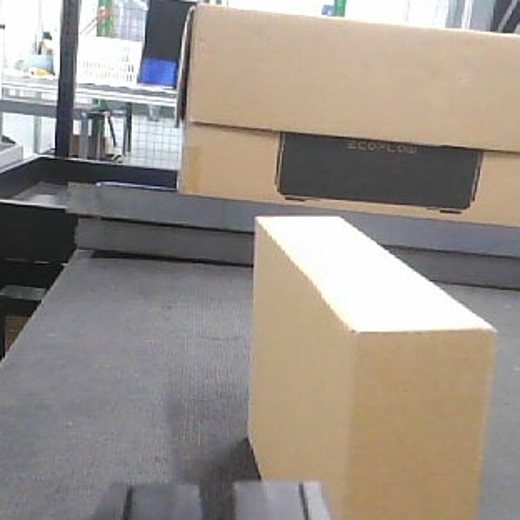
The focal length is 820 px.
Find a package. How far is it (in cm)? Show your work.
Location: (405, 120)
Edge pixels: (372, 210), (390, 26)
Span in pixels = sqrt((390 - 372)^2 + (210 - 26)^2) = 185 px
Physical span: about 21.7 cm
Depth = focal length * physical span / span in pixels = 820 * 21.7 / 185 = 96.2 cm
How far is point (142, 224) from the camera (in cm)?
100.5
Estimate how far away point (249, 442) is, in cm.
53.5
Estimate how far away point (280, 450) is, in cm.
42.9
